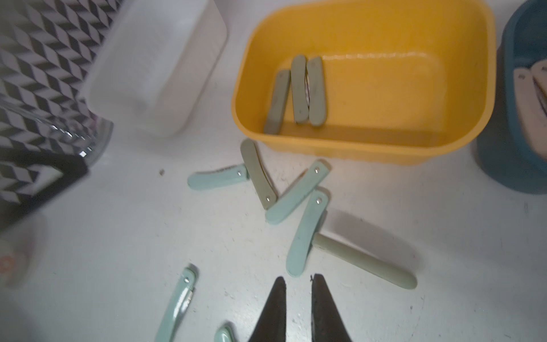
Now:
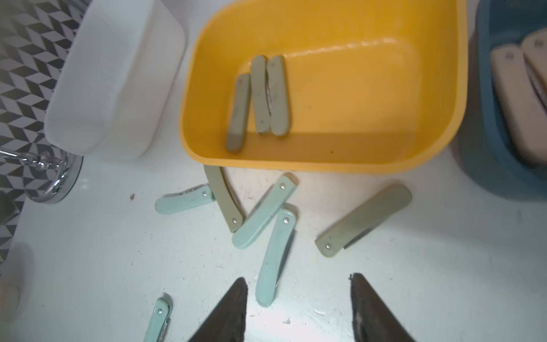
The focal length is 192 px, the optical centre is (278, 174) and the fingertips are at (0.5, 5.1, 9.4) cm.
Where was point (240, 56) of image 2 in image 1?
[282, 53]
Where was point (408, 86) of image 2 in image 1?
[434, 94]
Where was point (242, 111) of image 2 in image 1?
[282, 101]
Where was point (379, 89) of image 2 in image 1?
[408, 94]
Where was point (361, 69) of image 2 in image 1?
[393, 76]
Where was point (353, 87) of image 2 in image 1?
[385, 90]
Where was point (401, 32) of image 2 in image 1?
[430, 48]
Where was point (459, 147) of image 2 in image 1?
[478, 148]
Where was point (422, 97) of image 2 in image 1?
[446, 103]
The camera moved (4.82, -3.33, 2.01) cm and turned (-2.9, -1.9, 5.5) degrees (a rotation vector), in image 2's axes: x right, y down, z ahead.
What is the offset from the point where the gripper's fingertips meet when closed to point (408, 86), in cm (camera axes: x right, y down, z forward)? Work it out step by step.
Same point in image 1: (434, 94)
Lens distortion: small
Without the rotation = (434, 94) rotated by (2.9, 1.9, -5.5) degrees = (440, 64)
Disparity in x = 440 − 408 = 32 px
Pixels from centre = 440 − 278 = 162 px
Depth = (focal length × move right − pixels from centre × move ahead) / disparity = (192 × 4.82 − 162 × 2.01) / 32 = (925.44 − 325.62) / 32 = 599.82 / 32 = 18.7 cm
Right of the camera ≈ 12.6 cm
Down from the camera ≈ -8.0 cm
Offset = (right, down, depth) − fingertips = (12.6, -8.0, 18.7) − (0.5, 5.1, 9.4) = (12.1, -13.1, 9.3) cm
Between the fingers? no
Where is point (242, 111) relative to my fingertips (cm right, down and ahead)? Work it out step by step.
Same point in image 1: (282, 101)
Lens distortion: small
Without the rotation = (282, 101) rotated by (2.9, 1.9, -5.5) degrees = (281, 89)
Disparity in x = 281 − 242 = 39 px
Pixels from centre = 281 − 278 = 3 px
Depth = (focal length × move right − pixels from centre × move ahead) / disparity = (192 × 4.82 − 3 × 2.01) / 39 = (925.44 − 6.03) / 39 = 919.41 / 39 = 23.6 cm
Right of the camera ≈ -4.4 cm
Down from the camera ≈ -7.3 cm
Offset = (right, down, depth) − fingertips = (-4.4, -7.3, 23.6) − (0.5, 5.1, 9.4) = (-4.9, -12.4, 14.2) cm
Between the fingers? no
